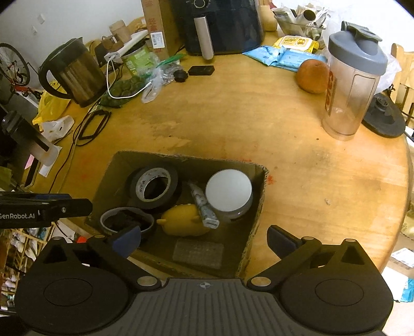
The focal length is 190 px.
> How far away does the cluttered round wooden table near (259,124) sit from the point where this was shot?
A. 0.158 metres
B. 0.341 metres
B
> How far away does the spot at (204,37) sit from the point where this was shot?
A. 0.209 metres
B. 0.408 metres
B
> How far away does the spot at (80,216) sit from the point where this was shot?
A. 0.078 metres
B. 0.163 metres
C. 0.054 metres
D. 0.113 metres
B
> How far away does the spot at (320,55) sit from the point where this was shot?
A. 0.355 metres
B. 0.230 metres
A
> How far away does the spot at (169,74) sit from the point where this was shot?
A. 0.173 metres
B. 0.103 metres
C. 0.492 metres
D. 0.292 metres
C
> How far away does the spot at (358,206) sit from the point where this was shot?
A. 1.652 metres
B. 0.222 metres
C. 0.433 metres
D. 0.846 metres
B
